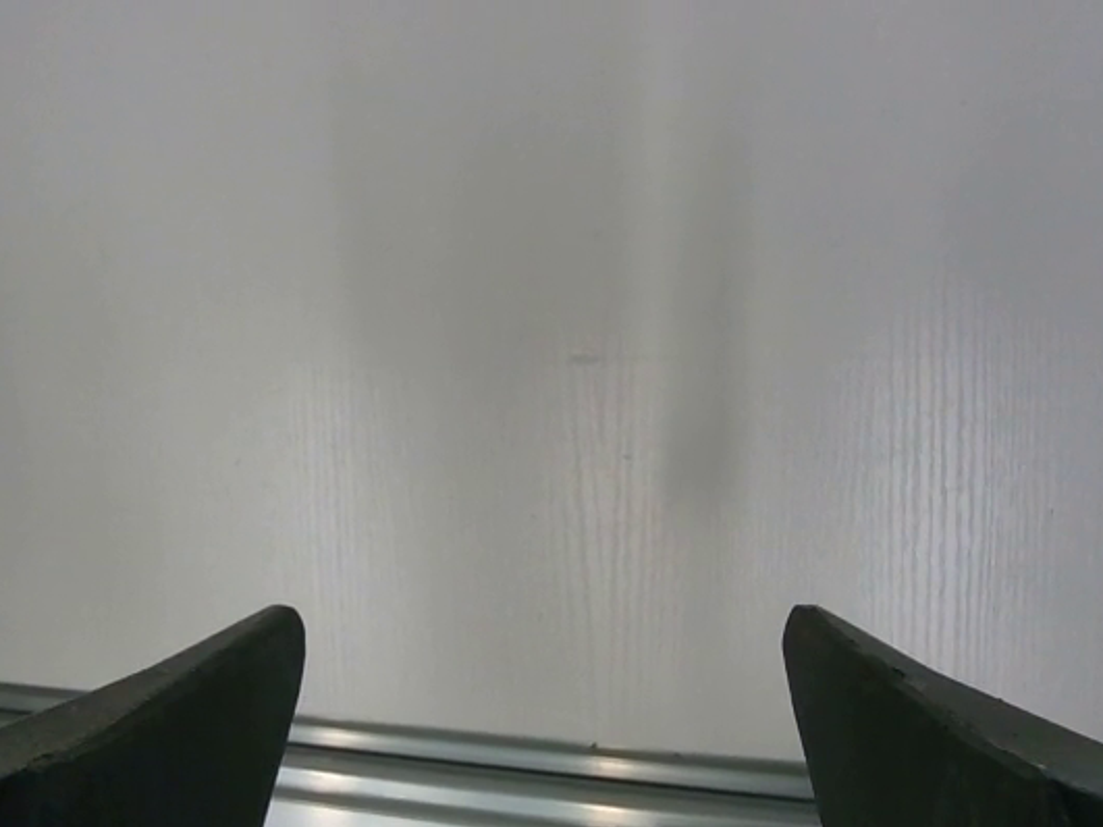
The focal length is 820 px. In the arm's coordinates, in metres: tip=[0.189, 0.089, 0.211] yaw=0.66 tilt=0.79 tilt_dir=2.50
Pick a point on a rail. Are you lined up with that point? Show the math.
Rail: pixel (499, 757)
Going straight down, the gripper lands at: (668, 499)
Offset right in the picture ~ -0.077 m
Offset up in the picture ~ -0.125 m
Picture right, in the arm's axes = (cos(yaw), sin(yaw)) = (cos(0.66), sin(0.66)) = (0.790, 0.613)
Picture up, in the arm's axes = (-sin(yaw), cos(yaw)) = (-0.613, 0.790)
Move = offset right * picture right + offset up * picture up = -0.077 * (0.790, 0.613) + (-0.125) * (-0.613, 0.790) = (0.016, -0.146) m
Goal = tip + move = (0.189, 0.089) + (0.016, -0.146) = (0.205, -0.057) m
Length of the move = sqrt(0.016**2 + (-0.146)**2) = 0.147 m
Lined up (within 0.02 m)? 0.147 >= 0.02, so no
